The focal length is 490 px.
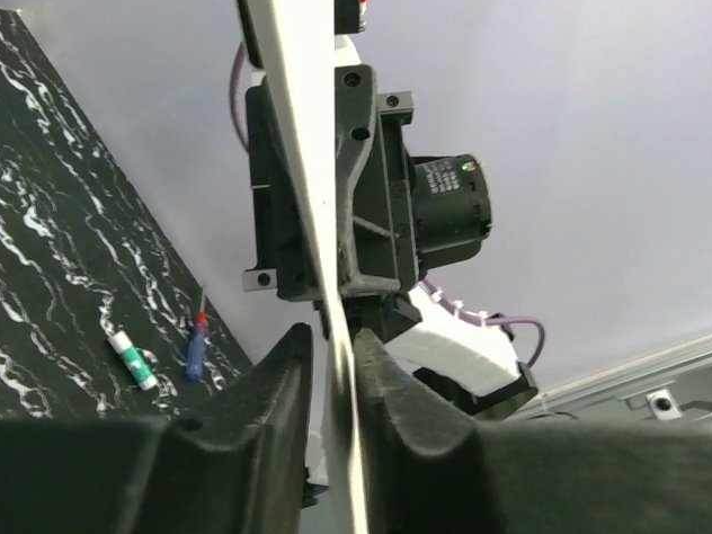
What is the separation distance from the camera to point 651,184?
767 mm

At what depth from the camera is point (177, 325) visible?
74.5cm

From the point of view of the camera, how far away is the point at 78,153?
701 millimetres

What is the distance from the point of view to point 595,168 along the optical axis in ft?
2.502

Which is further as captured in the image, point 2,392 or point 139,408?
point 139,408

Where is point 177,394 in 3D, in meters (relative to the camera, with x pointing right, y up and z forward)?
(-0.252, -0.180, 0.675)

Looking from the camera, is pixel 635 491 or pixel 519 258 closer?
pixel 635 491

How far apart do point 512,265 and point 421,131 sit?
273mm

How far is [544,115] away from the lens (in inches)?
29.08

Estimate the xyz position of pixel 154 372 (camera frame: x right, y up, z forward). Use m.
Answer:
(-0.275, -0.144, 0.652)

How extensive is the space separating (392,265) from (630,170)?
691 millimetres

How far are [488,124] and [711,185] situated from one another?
0.358 meters

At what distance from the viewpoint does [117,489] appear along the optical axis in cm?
3.0

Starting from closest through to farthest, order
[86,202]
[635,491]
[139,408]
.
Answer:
[635,491], [139,408], [86,202]

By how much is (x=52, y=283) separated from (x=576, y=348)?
83.2 centimetres

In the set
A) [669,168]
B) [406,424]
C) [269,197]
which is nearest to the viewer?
[406,424]

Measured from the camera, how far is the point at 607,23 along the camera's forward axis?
26.95 inches

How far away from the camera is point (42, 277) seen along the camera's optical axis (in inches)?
21.49

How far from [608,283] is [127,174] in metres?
0.832

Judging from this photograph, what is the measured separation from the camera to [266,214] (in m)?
0.228

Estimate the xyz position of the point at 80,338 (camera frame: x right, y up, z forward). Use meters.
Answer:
(-0.325, -0.084, 0.559)

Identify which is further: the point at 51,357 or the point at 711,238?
the point at 711,238

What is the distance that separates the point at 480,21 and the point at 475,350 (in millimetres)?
498
